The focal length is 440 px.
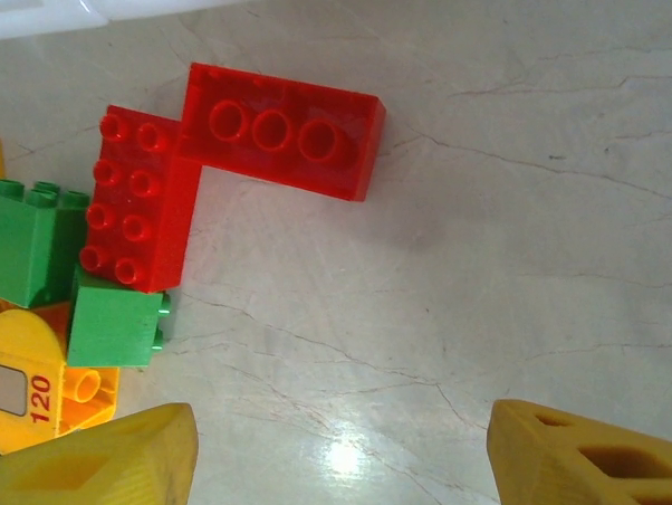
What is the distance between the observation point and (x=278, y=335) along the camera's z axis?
16.9cm

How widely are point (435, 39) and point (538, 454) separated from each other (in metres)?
0.126

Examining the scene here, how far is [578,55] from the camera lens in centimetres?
13.4

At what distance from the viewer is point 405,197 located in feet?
0.497

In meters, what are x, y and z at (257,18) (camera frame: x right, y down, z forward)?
(-0.029, -0.085, 0.160)

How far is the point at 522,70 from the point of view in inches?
5.44

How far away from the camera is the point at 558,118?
0.137 m

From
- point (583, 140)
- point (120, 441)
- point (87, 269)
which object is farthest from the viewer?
point (87, 269)

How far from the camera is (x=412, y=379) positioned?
0.157 meters

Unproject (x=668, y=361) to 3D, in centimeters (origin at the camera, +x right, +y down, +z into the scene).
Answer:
(10.3, 3.4, 13.5)

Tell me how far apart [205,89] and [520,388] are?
14.5cm

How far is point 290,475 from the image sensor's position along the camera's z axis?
17.4cm

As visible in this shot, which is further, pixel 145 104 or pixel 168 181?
pixel 145 104

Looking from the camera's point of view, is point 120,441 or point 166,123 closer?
point 120,441

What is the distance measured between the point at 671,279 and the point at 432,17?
0.365 ft

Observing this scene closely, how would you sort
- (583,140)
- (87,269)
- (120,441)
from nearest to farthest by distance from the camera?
1. (120,441)
2. (583,140)
3. (87,269)

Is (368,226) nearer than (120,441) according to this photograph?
No

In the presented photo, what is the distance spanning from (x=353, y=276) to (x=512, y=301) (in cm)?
5.5

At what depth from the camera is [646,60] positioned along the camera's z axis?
0.424 ft

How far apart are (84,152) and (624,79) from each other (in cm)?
20.1

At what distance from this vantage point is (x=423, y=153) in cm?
14.9

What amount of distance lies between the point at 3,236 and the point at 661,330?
22.7 centimetres

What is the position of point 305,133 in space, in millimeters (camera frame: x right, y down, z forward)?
(-10, -37, 137)
